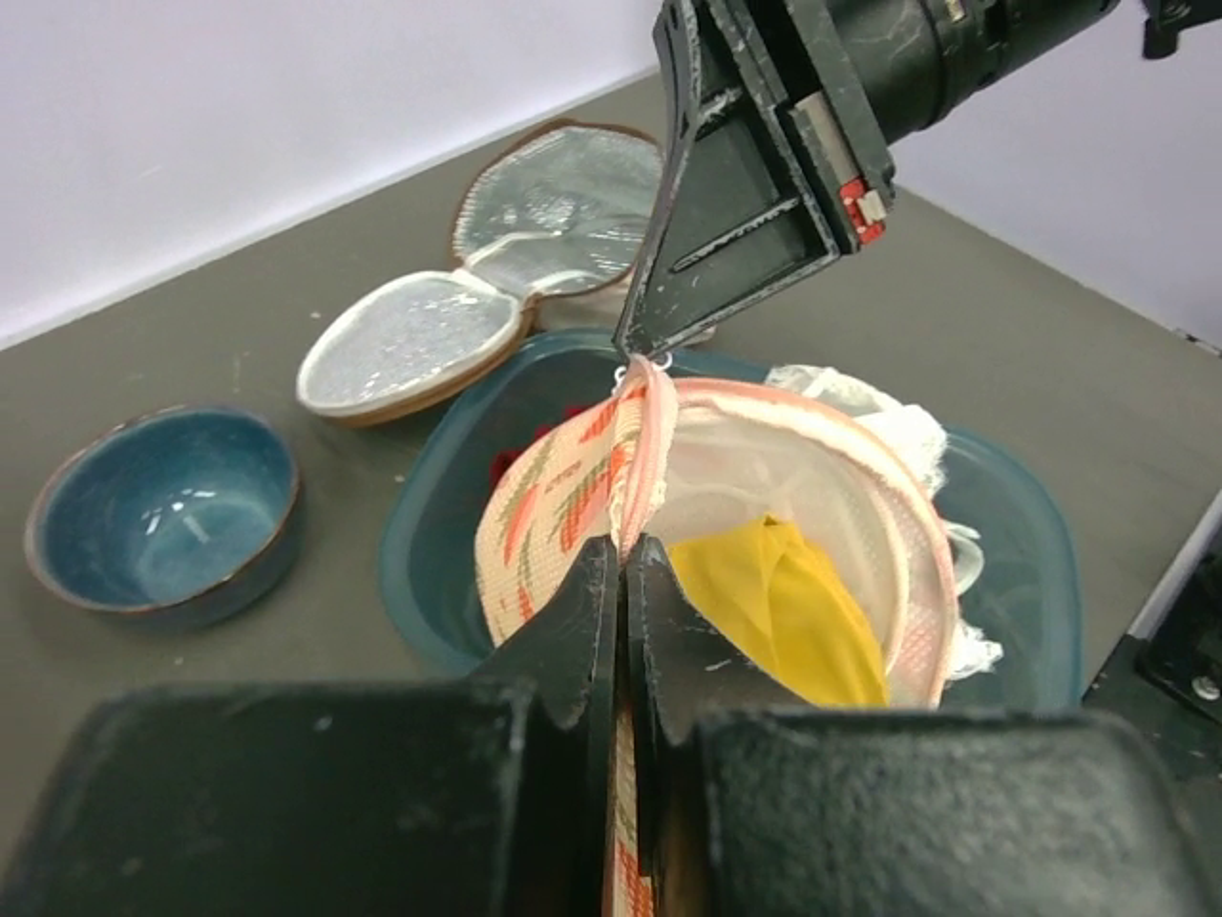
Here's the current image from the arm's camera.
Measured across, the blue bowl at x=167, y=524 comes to 0.142 m.
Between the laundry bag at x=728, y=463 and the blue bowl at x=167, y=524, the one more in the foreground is the laundry bag.
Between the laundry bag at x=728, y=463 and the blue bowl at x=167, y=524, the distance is 0.410 m.
